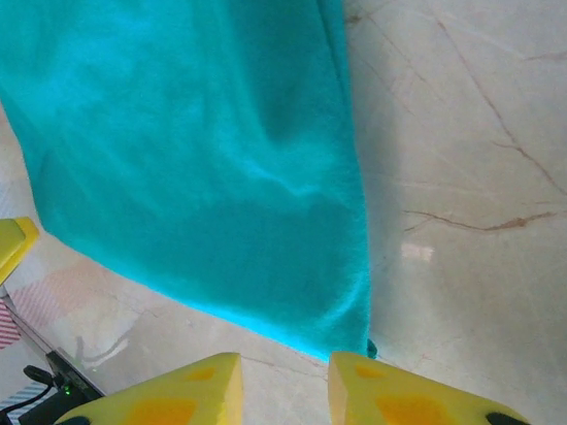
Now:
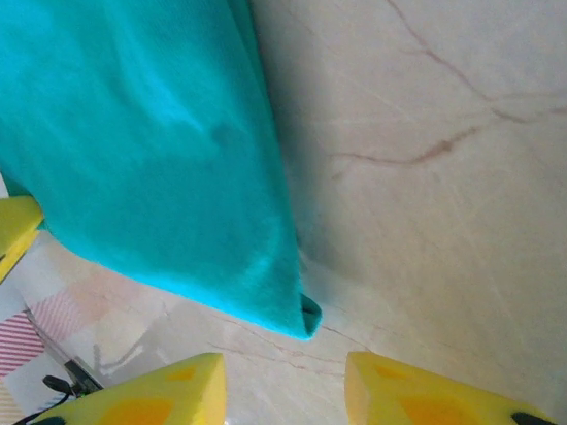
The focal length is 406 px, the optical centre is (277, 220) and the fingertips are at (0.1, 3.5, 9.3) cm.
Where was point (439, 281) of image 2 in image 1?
[492, 327]
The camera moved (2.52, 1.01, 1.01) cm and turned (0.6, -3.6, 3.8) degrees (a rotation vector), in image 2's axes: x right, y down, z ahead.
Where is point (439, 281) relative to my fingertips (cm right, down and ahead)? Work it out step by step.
Same point in image 1: (492, 327)
Lens distortion: small
Without the rotation = (492, 327) rotated by (-0.6, 3.6, -3.8) degrees = (534, 320)
Shift in x = 534 - 439 = 95 px
Pixels from centre = 534 - 277 = 257 px
Depth = (focal length × move right - pixels from centre × move ahead) / shift = (406 × 2.52 - 257 × 1.01) / 95 = (1023.12 - 259.57) / 95 = 763.55 / 95 = 8.0 cm
Right of the camera = (x - centre x) × depth / focal length = (439 - 277) × 8.0 / 406 = 3.2 cm
Down from the camera = (y - centre y) × depth / focal length = (281 - 220) × 8.0 / 406 = 1.2 cm
From the fingertips = (right, down, depth) - fingertips = (3.2, 1.2, 8.0) - (0.1, 3.5, 9.3) = (3.1, -2.3, -1.3) cm
If I closed now, would that point be between the fingertips? no
